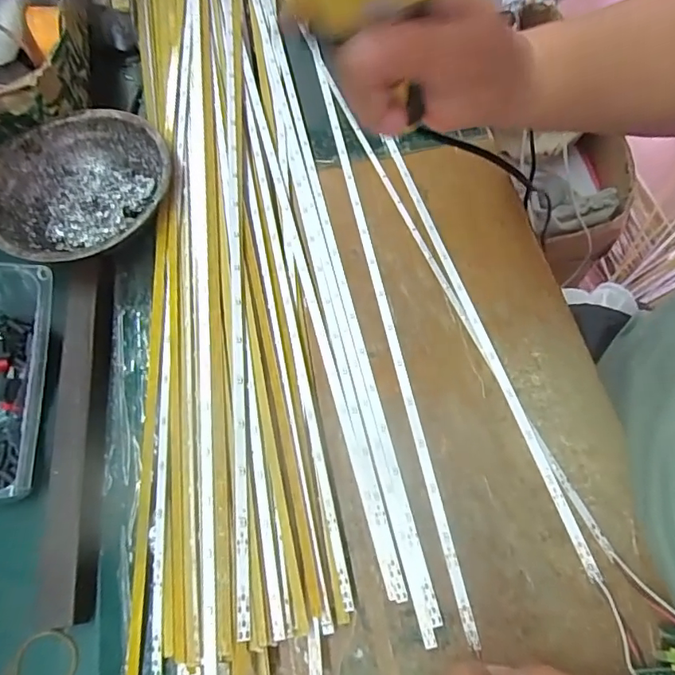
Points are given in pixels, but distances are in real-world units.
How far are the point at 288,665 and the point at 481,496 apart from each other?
5.13 inches

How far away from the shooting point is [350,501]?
0.919 feet

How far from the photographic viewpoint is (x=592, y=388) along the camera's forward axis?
0.297 m

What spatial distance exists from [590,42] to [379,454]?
26.4cm

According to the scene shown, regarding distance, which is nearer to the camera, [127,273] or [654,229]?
[127,273]

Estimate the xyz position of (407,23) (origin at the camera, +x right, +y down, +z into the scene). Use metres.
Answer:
(0.031, -0.139, 0.221)

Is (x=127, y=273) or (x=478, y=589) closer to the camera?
(x=478, y=589)

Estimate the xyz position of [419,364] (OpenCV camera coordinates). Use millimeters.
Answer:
(51, 17, 313)

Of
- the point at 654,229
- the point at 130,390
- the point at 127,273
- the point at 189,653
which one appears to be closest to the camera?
the point at 189,653

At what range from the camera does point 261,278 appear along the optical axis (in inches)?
12.90

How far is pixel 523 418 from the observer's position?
289 millimetres

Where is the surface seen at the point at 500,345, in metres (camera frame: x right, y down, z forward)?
(0.101, 0.005, 0.311)

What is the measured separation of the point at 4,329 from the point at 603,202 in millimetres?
736

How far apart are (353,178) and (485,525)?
0.251 metres

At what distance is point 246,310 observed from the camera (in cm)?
30.7

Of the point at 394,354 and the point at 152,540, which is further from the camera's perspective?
the point at 394,354

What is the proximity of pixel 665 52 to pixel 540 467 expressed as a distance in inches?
9.78

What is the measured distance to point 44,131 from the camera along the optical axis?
0.364 m

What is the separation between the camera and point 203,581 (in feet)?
0.820

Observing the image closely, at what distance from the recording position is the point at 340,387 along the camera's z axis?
0.306m

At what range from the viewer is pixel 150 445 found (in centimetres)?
30.0

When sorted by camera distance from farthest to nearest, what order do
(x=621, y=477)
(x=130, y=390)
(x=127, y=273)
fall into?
(x=127, y=273) > (x=130, y=390) > (x=621, y=477)

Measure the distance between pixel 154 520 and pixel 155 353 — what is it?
0.319 feet
